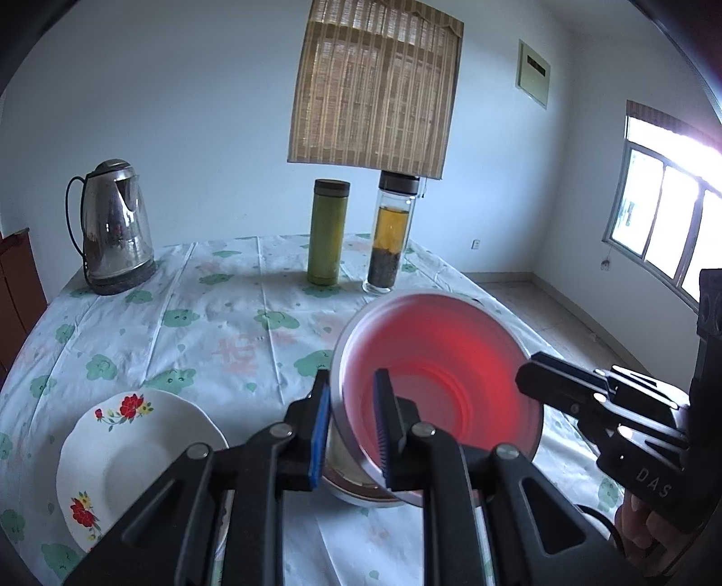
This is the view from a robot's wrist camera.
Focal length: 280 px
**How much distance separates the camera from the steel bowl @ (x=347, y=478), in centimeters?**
Roughly 15.9 cm from the viewpoint.

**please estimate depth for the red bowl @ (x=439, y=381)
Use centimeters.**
Around 17.0 cm.

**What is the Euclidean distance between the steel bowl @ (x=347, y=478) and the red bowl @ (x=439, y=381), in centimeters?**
About 9.0 cm.

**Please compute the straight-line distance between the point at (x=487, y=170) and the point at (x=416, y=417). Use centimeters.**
My estimate is 257.9 cm.

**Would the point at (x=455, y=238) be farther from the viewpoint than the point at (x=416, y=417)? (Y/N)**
Y.

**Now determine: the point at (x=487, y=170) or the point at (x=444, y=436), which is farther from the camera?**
The point at (x=487, y=170) is the farther one.

